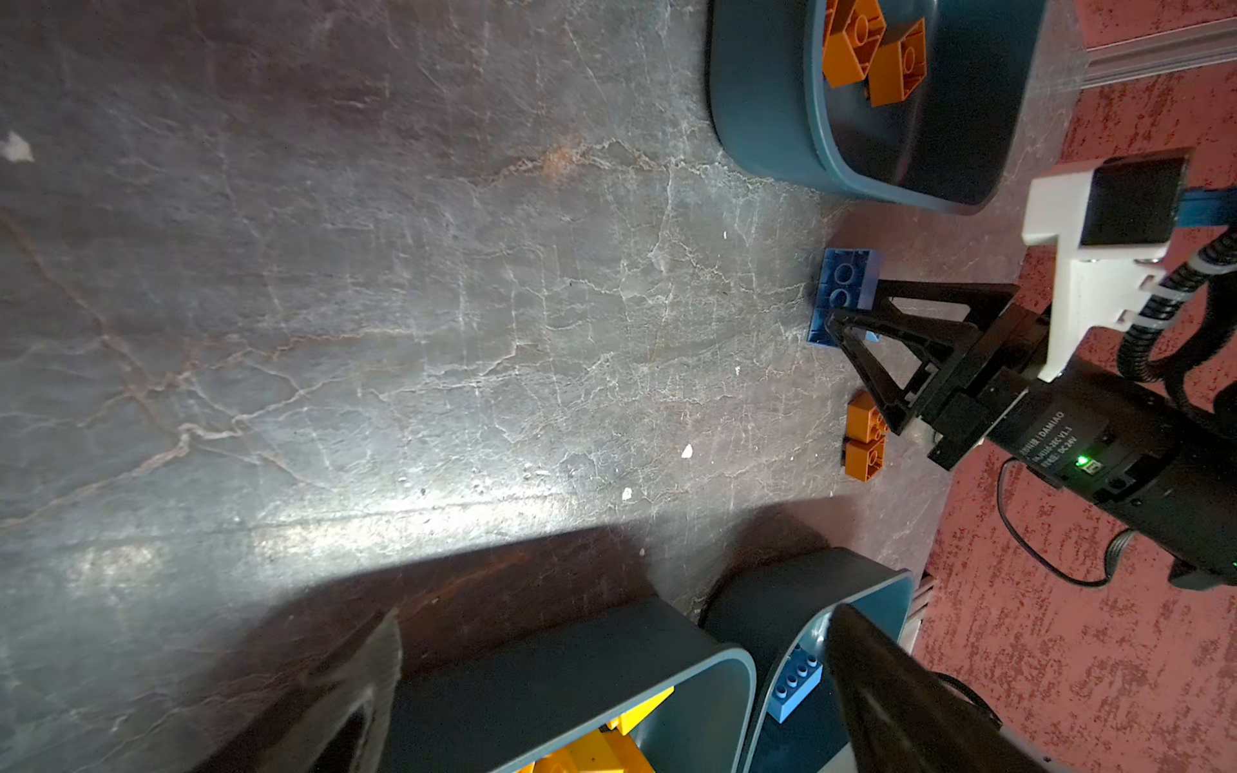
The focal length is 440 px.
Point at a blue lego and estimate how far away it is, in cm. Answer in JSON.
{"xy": [801, 672], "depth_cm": 39.2}
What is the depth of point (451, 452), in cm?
18.0
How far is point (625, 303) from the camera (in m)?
0.215
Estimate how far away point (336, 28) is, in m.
0.128
